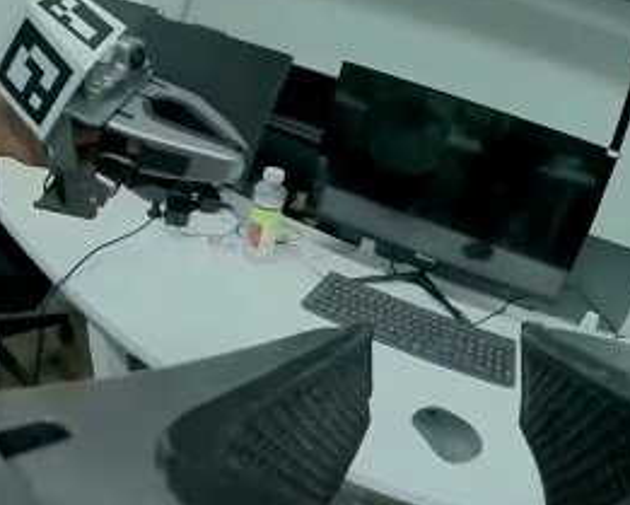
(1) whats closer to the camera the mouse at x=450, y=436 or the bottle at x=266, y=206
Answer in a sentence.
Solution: Looking at the mouse at x=450, y=436 and the bottle at x=266, y=206, the camera sits closer to the mouse.
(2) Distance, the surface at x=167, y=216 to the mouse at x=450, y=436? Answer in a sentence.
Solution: A straight line from the surface at x=167, y=216 to the mouse at x=450, y=436 would be 0.66 metres long.
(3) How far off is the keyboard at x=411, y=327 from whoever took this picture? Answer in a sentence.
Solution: Along the camera's viewing axis, the keyboard at x=411, y=327 is 0.71 metres out.
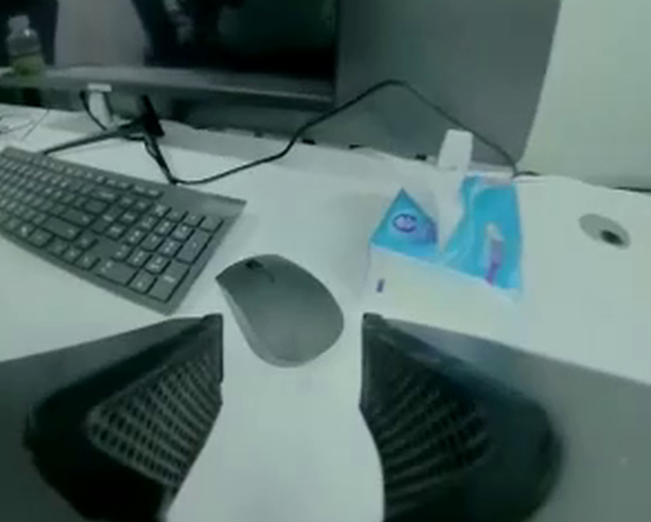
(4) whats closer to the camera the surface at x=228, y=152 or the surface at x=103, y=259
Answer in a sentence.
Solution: Looking at the surface at x=228, y=152 and the surface at x=103, y=259, the camera sits closer to the surface at x=103, y=259.
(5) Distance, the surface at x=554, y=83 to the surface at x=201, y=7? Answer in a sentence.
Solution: A straight line from the surface at x=554, y=83 to the surface at x=201, y=7 would be 0.66 metres long.
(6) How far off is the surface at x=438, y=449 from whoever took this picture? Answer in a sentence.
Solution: Along the camera's viewing axis, the surface at x=438, y=449 is 0.09 metres out.
